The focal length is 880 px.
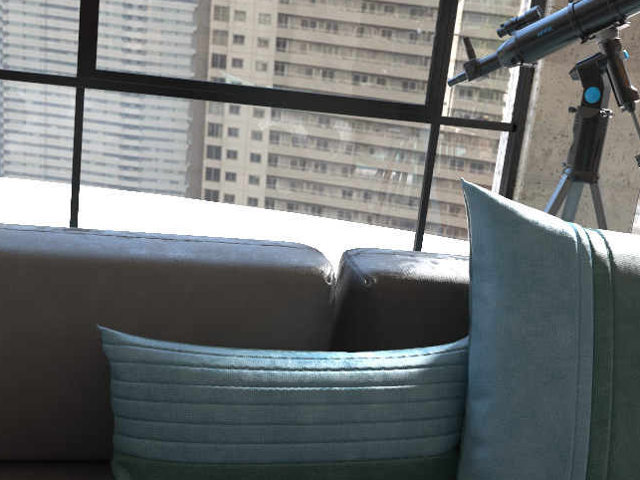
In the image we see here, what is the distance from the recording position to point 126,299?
1261 mm

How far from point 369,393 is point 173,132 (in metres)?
1.76

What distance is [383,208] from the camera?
3.01 m

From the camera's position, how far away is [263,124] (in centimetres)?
286

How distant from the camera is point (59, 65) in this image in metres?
2.68

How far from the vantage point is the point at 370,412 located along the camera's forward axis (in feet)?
3.94

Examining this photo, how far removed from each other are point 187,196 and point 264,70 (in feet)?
1.55

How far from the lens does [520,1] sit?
9.67 ft

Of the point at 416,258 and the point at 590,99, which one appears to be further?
the point at 590,99

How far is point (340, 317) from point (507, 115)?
1.80 m

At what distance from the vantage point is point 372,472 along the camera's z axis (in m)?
1.20

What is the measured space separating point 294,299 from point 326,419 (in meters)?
0.22

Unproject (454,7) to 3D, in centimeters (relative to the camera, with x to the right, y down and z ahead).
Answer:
(44, -76, 289)

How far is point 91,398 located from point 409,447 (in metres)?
0.46

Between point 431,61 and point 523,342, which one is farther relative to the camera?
point 431,61

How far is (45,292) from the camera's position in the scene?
1.24 meters

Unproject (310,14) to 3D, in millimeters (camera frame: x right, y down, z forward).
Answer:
(-31, -710, 2806)

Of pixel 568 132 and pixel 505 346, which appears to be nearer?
pixel 505 346

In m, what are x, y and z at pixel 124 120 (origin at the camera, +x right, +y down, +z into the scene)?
(-0.60, -0.37, 2.76)

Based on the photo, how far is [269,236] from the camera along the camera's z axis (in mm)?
2946

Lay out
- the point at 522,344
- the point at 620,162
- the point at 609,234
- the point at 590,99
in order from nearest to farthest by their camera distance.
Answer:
the point at 522,344 < the point at 609,234 < the point at 590,99 < the point at 620,162

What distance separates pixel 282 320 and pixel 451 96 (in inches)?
72.0

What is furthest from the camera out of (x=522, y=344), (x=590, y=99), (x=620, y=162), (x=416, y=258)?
(x=620, y=162)
